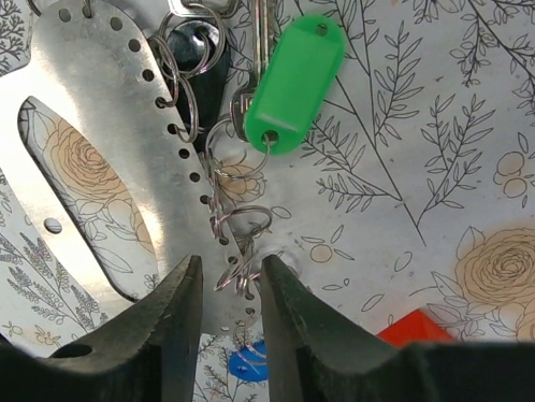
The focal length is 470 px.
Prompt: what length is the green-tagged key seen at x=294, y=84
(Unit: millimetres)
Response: 48 mm

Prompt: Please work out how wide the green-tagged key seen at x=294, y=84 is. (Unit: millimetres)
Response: 22 mm

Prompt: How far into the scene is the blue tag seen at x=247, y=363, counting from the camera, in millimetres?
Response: 229 mm

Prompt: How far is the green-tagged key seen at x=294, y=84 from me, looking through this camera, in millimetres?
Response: 153 mm

